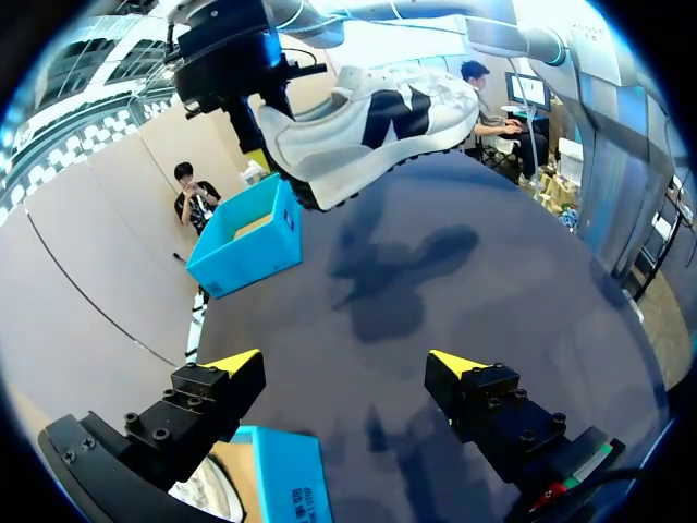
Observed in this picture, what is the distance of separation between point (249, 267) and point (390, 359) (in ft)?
1.350

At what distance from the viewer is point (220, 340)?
19.23 inches

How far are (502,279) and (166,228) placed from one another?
2500 mm

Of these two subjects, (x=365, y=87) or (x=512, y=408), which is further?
(x=365, y=87)

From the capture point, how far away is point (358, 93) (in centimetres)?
17.3

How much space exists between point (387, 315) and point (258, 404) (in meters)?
0.291

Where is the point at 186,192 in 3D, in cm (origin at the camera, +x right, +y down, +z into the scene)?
(-147.6, -69.1, 167.6)

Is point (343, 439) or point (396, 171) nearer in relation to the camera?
point (343, 439)

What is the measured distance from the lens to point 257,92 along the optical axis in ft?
0.474

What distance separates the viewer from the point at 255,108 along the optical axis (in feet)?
5.993

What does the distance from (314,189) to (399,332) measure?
0.868 feet

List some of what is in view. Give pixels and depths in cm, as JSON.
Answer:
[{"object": "shoe", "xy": [370, 121], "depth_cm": 18.7}]

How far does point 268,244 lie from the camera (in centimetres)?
52.4

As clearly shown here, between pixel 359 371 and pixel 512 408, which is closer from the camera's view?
pixel 512 408

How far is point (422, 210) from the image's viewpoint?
0.557 meters

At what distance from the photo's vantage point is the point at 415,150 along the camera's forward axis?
217 mm

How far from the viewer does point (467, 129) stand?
0.209 m

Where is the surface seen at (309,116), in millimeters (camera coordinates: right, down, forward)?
(-36, -147, 188)
